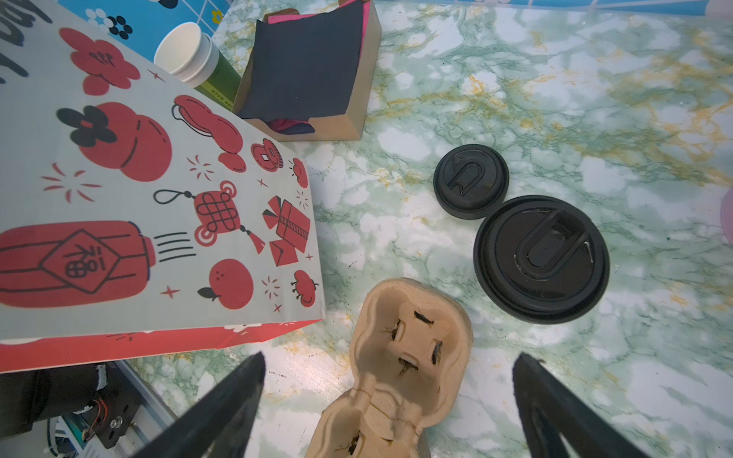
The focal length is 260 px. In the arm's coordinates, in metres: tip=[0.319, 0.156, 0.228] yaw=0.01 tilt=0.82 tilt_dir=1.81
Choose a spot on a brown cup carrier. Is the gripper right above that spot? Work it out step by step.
Brown cup carrier: at (413, 334)
Going straight down, the gripper lands at: (423, 337)
Error right in the picture ~ -0.010 m
Error up in the picture ~ 0.003 m
Picture right, in the arm's axes = (cos(yaw), sin(yaw)) = (cos(0.01), sin(0.01)) = (1.000, 0.010)
Picture up, in the arm's axes = (-sin(yaw), cos(yaw)) = (-0.010, 1.000)
Move = error right * picture right + error up * picture up = -0.010 * (1.000, 0.010) + 0.003 * (-0.010, 1.000) = (-0.010, 0.003) m
Target = tip + move = (0.319, 0.156) + (-0.010, 0.003) = (0.309, 0.159) m
Length of the move = sqrt((-0.010)**2 + 0.003**2) = 0.010 m
Lined up (within 0.02 m)? 0.010 < 0.02, so yes
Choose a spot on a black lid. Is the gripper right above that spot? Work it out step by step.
Black lid: at (540, 252)
Going straight down, the gripper lands at: (423, 337)
Error right in the picture ~ 0.091 m
Error up in the picture ~ 0.059 m
Picture right, in the arm's axes = (cos(yaw), sin(yaw)) = (cos(0.01), sin(0.01)) = (1.000, 0.010)
Picture up, in the arm's axes = (-sin(yaw), cos(yaw)) = (-0.010, 1.000)
Move = error right * picture right + error up * picture up = 0.091 * (1.000, 0.010) + 0.059 * (-0.010, 1.000) = (0.090, 0.060) m
Target = tip + move = (0.319, 0.156) + (0.090, 0.060) = (0.409, 0.216) m
Length of the move = sqrt(0.090**2 + 0.060**2) = 0.108 m
Lined up (within 0.02 m)? 0.108 >= 0.02, so no
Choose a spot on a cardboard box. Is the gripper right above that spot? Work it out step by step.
Cardboard box: at (342, 126)
Going straight down, the gripper lands at: (423, 337)
Error right in the picture ~ -0.104 m
Error up in the picture ~ 0.263 m
Picture right, in the arm's axes = (cos(yaw), sin(yaw)) = (cos(0.01), sin(0.01)) = (1.000, 0.010)
Picture up, in the arm's axes = (-sin(yaw), cos(yaw)) = (-0.010, 1.000)
Move = error right * picture right + error up * picture up = -0.104 * (1.000, 0.010) + 0.263 * (-0.010, 1.000) = (-0.107, 0.262) m
Target = tip + move = (0.319, 0.156) + (-0.107, 0.262) = (0.212, 0.418) m
Length of the move = sqrt((-0.107)**2 + 0.262**2) = 0.283 m
Lined up (within 0.02 m)? 0.283 >= 0.02, so no
